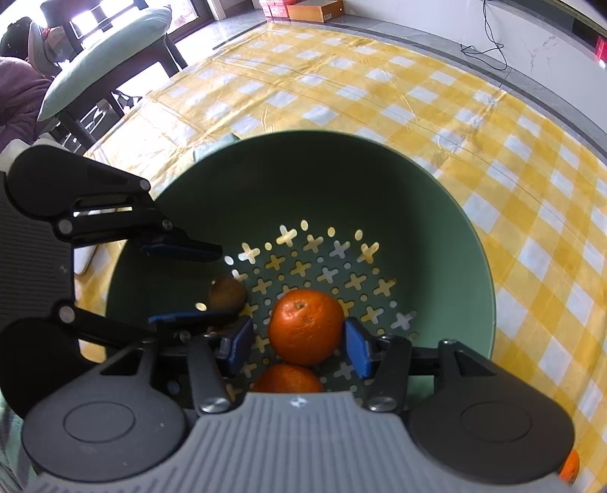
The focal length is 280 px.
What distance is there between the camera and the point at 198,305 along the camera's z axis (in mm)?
200

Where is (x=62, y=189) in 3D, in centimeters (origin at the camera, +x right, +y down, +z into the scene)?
(-11.1, -3.1, 9.6)

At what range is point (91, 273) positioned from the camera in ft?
0.837

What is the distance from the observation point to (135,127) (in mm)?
361

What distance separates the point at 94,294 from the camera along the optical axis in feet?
0.791

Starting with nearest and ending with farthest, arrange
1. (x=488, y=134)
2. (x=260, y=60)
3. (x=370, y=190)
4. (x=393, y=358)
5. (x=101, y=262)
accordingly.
(x=393, y=358) < (x=370, y=190) < (x=488, y=134) < (x=101, y=262) < (x=260, y=60)

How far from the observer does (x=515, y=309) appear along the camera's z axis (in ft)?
0.529

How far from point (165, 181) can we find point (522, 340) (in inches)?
14.37

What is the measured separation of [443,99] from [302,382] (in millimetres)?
317

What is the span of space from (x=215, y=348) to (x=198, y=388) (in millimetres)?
42

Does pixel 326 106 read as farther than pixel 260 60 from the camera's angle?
No

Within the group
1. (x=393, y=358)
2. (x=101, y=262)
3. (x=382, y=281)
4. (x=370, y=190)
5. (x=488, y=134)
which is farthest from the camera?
(x=101, y=262)

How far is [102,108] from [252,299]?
5.308 feet

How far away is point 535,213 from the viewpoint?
0.185 m

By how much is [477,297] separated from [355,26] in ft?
5.610

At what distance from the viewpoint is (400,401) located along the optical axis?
0.055 metres

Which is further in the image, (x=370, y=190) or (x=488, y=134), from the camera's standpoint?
(x=488, y=134)

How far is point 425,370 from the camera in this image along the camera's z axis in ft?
0.289

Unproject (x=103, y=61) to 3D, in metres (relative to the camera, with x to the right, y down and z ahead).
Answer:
(-0.528, -0.523, 0.489)

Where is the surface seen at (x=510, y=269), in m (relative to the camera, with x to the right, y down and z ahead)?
(0.161, 0.010, 0.174)

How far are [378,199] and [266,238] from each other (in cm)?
9.1

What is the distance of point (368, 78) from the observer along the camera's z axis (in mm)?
295

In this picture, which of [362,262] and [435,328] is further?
[362,262]
